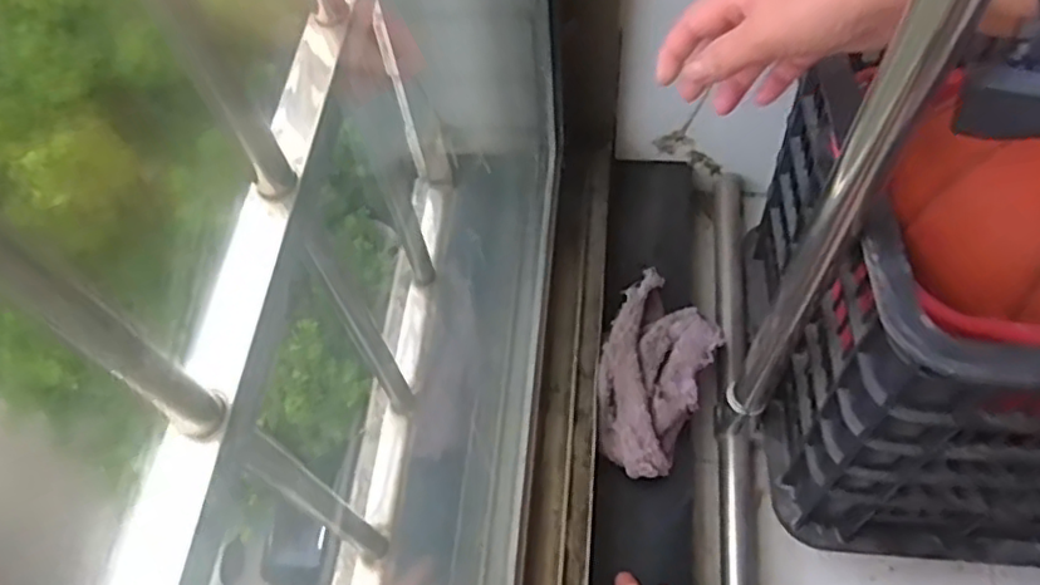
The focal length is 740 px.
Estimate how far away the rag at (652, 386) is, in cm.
60.1
